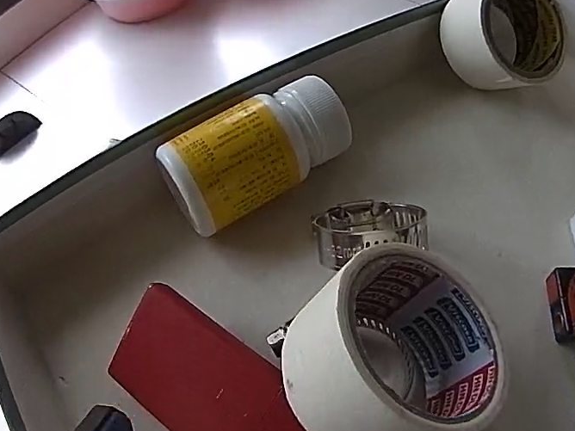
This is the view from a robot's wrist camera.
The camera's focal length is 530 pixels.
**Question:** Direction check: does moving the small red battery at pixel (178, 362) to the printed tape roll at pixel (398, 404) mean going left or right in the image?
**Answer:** Right.

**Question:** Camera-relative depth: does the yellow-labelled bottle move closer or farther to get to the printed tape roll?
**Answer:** Closer.

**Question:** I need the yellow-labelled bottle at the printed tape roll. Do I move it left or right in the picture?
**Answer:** Right.

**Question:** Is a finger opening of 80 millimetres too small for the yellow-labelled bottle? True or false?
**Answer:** False.

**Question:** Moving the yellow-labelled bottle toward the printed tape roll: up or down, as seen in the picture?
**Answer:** Down.

